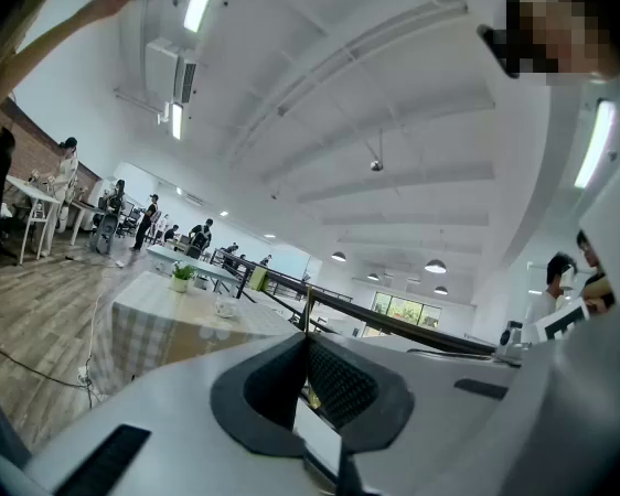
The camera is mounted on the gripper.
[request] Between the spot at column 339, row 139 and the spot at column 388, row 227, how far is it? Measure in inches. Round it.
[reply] roughly 123in
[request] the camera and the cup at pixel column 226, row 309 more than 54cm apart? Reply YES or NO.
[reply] YES
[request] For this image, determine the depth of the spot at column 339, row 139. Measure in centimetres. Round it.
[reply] roughly 274cm
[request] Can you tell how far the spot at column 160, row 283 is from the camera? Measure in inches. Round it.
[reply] roughly 28in
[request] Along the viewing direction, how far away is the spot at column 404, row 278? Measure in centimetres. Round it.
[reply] roughly 593cm
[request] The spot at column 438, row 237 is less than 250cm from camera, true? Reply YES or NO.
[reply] NO
